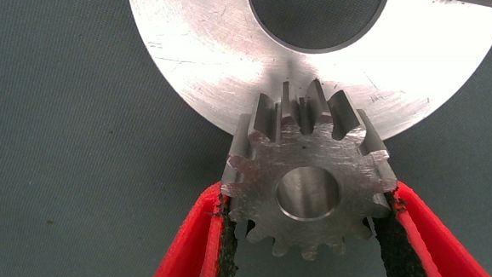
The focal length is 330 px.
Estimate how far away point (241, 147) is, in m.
0.078
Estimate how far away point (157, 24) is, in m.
0.119
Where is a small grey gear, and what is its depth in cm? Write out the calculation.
Location: (308, 187)
Edges: (230, 217), (374, 129)
Apparent size = sqrt((374 - 230)^2 + (217 - 129)^2) = 169 px
Actual size ≈ 4.1 cm
Distance = focal length * actual size / apparent size = 330 * 4.1 / 169 = 8.0 cm
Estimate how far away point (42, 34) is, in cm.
12.9
